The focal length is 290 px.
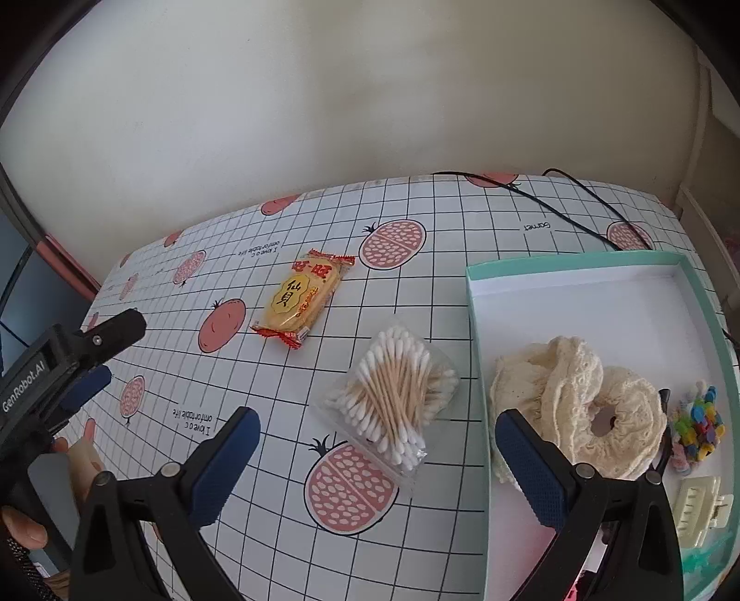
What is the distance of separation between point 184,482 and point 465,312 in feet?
0.654

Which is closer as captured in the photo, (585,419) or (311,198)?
(585,419)

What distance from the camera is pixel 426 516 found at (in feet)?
0.465

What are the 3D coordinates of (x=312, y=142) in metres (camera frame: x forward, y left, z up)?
(0.356, 0.092, 0.276)

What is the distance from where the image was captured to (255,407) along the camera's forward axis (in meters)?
0.211

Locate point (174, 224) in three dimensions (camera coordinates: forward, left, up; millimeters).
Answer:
(540, 490, 250)

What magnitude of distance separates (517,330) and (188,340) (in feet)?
1.088

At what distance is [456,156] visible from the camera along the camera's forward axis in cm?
33.8

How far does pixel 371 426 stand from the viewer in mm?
158

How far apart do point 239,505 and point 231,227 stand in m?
0.378

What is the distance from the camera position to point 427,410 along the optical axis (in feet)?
0.548

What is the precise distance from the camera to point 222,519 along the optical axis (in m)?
0.165

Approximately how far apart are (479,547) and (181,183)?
701 millimetres

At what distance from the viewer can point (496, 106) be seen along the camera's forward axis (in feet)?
0.841

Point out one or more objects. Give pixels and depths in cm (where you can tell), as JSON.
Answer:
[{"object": "black cable", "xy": [568, 219]}, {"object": "cream lace scrunchie", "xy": [583, 407]}, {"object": "mint-green box", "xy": [477, 324]}, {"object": "table", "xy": [287, 384], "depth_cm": 21.5}]

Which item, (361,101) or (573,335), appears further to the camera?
(361,101)

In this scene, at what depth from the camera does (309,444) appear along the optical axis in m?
0.185

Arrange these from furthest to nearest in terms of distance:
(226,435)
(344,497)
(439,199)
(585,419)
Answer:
(439,199)
(344,497)
(585,419)
(226,435)
